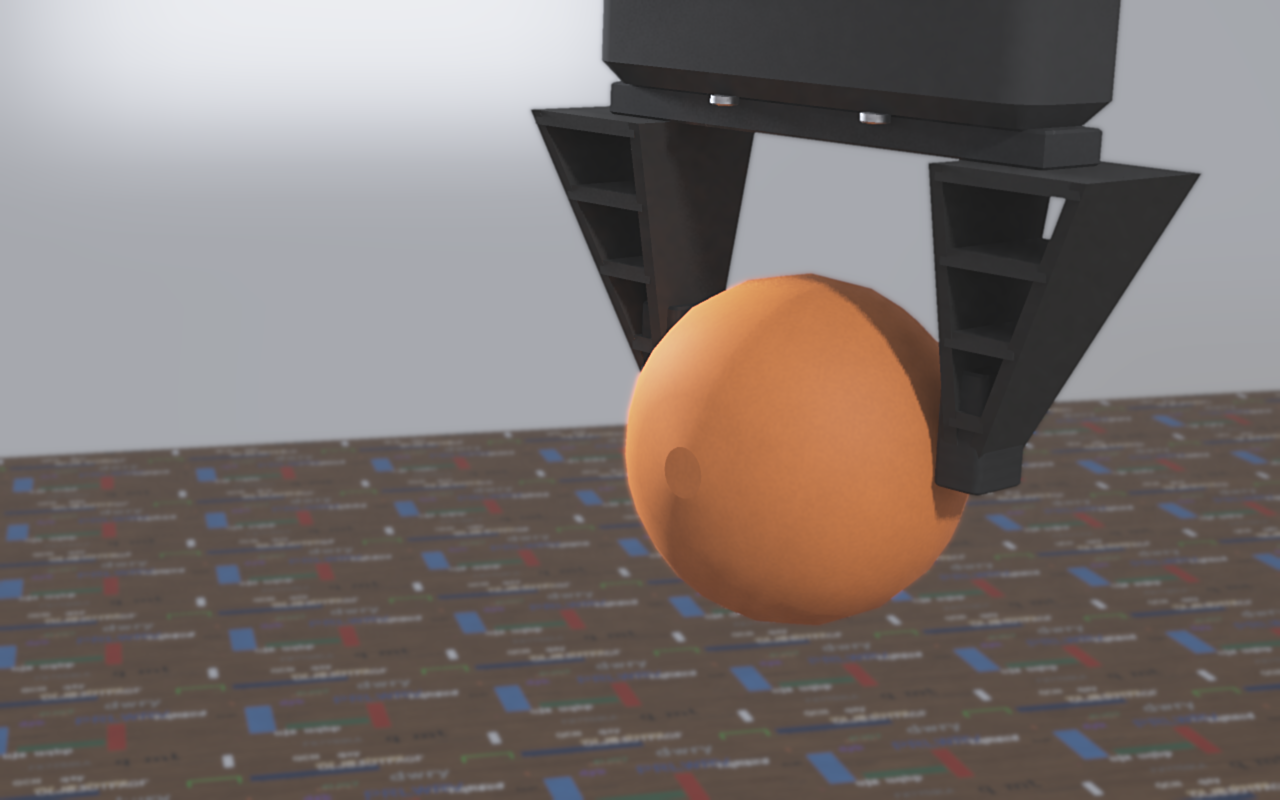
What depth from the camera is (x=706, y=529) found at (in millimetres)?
352

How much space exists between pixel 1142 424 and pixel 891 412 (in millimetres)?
4583

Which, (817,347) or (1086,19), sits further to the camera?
(817,347)

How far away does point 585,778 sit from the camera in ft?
9.071

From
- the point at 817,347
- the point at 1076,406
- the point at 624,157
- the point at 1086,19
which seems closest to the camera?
the point at 1086,19

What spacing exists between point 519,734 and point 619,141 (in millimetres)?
2566

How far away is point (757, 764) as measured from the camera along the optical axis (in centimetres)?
281.4

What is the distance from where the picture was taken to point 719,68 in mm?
364

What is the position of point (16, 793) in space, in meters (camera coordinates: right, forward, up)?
(-0.791, 2.710, -0.499)

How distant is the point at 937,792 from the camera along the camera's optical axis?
2.724 meters

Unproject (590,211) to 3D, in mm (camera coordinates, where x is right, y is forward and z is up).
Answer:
(-9, 397, 35)

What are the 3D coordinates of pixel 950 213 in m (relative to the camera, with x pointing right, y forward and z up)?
(0.048, 0.333, 0.029)

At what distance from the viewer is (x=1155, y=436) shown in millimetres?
4682

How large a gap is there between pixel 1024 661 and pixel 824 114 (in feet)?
9.676

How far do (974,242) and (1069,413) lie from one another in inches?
183.57

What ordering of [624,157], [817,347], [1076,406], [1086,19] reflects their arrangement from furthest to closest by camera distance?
[1076,406]
[624,157]
[817,347]
[1086,19]

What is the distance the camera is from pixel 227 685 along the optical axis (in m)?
3.104

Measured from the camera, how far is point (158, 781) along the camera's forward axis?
2.750 meters

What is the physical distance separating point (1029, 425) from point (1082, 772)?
2.544m

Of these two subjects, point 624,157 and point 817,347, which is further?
point 624,157

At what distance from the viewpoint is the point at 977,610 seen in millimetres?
3463

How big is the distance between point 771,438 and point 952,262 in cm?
4.0
